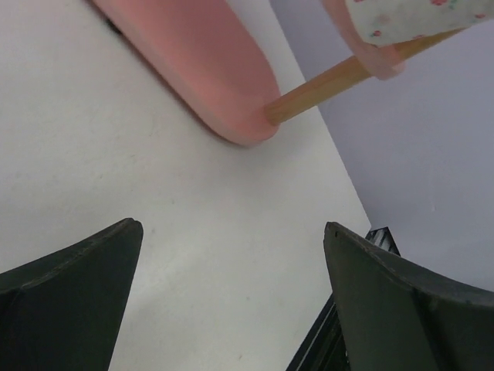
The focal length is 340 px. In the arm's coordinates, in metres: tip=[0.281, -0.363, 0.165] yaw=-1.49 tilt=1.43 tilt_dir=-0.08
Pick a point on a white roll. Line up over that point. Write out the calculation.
White roll: at (390, 21)
Spot straight below the gripper: (83, 276)
Gap right in the image ≈ 0.097 m
Gap up in the image ≈ 0.175 m
Image right, in the arm's axes = (cos(yaw), sin(yaw)) = (cos(-1.49), sin(-1.49)) = (0.081, -0.997)
Image up, in the arm's axes = (-sin(yaw), cos(yaw)) = (0.997, 0.081)
Move = gap right * image right + gap up * image up = 0.097 * (0.081, -0.997) + 0.175 * (0.997, 0.081) = (0.182, -0.083) m
Goal = tip + move = (0.281, -0.363) + (0.182, -0.083) = (0.463, -0.446) m
Length of the move = sqrt(0.182^2 + (-0.083)^2) = 0.200 m
Lined up already (within 0.02 m)? 0.200 >= 0.02, so no
